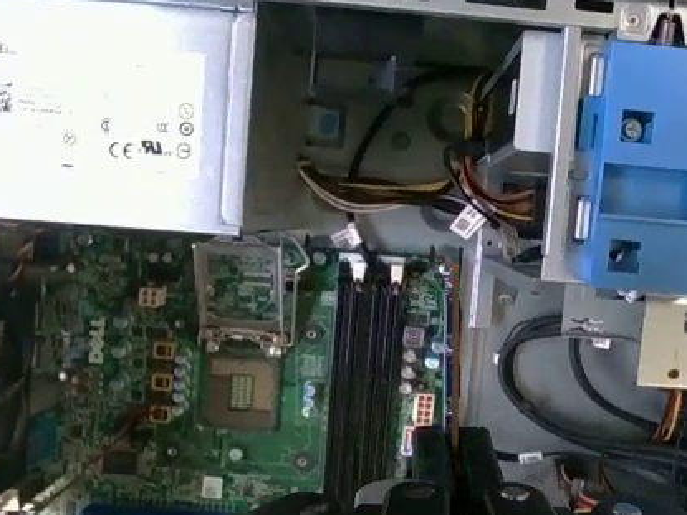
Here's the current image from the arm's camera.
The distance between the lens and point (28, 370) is 0.336 m.
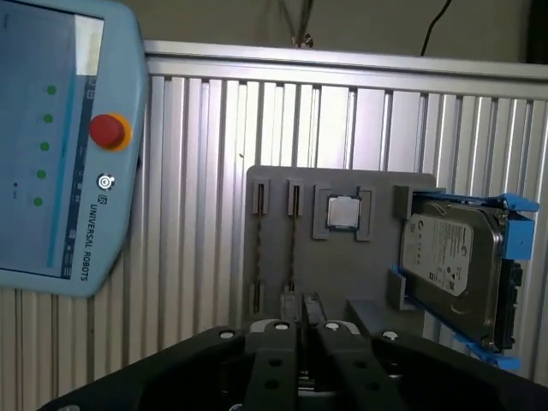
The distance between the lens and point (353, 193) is 0.363 m.
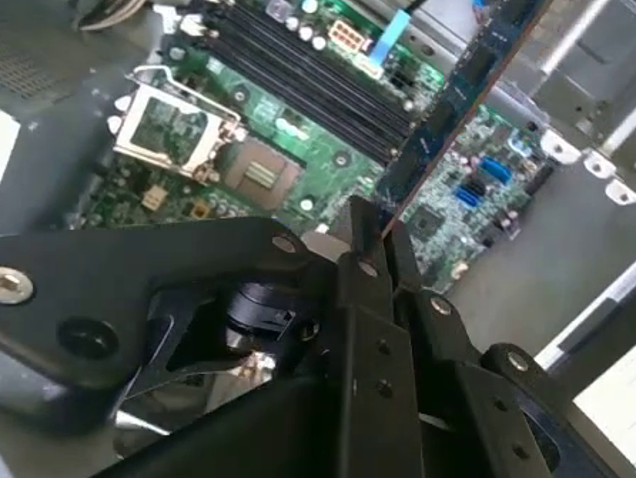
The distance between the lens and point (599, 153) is 0.212 m.
